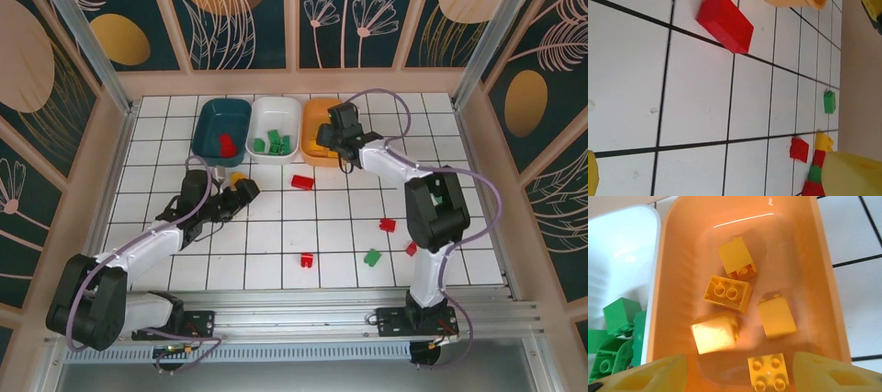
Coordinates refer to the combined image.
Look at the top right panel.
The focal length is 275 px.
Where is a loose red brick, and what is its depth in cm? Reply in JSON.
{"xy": [724, 23], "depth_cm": 25.1}
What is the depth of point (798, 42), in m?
0.463
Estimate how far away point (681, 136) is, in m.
0.239
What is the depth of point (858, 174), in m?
0.074
